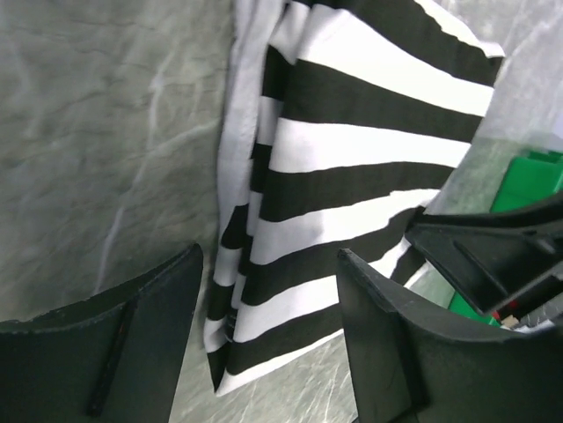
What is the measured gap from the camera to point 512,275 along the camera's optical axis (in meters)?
0.234

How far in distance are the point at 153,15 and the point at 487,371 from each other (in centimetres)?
12.1

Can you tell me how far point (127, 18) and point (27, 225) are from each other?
0.069 meters

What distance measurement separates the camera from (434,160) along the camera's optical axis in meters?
0.236

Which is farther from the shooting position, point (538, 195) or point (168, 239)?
point (538, 195)

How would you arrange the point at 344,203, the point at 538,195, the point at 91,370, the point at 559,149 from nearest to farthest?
the point at 91,370 → the point at 344,203 → the point at 538,195 → the point at 559,149

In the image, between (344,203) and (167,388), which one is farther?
(344,203)

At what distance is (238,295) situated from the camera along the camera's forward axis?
0.159 metres

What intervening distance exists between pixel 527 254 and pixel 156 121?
0.243 m

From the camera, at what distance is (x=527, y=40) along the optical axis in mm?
334

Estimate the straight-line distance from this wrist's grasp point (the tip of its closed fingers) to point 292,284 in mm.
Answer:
25

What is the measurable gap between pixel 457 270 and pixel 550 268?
2.15 inches

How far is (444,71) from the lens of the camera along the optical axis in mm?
191

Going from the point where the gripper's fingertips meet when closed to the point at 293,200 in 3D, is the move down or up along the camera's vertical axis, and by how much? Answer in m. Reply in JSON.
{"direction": "up", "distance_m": 0.023}

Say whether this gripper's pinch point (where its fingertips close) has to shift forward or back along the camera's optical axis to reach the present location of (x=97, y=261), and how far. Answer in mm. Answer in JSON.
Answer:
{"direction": "back", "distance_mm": 27}

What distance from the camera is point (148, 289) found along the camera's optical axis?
9.4 cm

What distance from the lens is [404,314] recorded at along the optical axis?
0.080 meters

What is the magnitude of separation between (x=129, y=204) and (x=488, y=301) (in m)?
0.243

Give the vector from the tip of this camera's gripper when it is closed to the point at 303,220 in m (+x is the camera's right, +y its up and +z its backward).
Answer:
(0.016, 0.015, -0.002)

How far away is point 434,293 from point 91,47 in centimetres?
47.8

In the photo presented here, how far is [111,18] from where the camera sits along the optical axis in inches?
3.84

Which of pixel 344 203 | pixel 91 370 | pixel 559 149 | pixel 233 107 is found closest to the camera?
pixel 91 370

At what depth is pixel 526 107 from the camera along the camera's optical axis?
16.80 inches

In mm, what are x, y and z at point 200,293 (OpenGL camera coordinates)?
(-38, -38, -162)

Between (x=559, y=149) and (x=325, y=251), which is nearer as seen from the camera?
(x=325, y=251)

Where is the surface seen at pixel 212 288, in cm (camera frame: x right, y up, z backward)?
(-3.2, -3.5, -16.3)

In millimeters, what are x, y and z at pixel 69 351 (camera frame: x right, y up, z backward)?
(-37, -24, -59)
